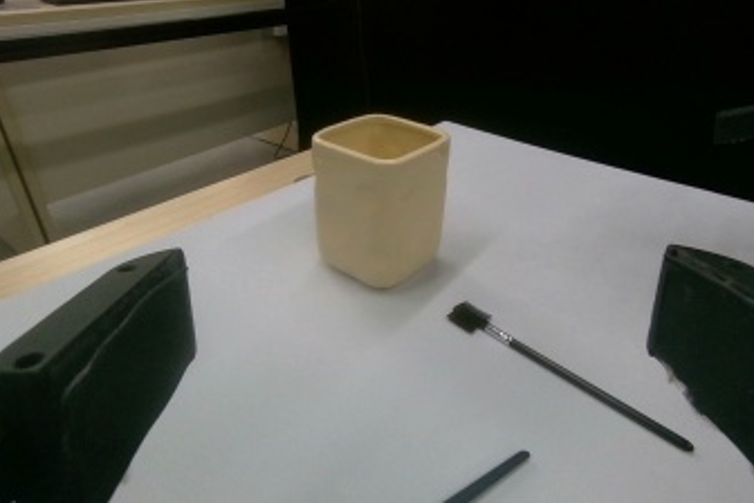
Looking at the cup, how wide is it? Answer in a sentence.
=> I'd put it at 99 mm.
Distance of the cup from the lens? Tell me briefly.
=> Around 330 mm.
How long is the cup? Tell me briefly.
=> Looks like 140 mm.
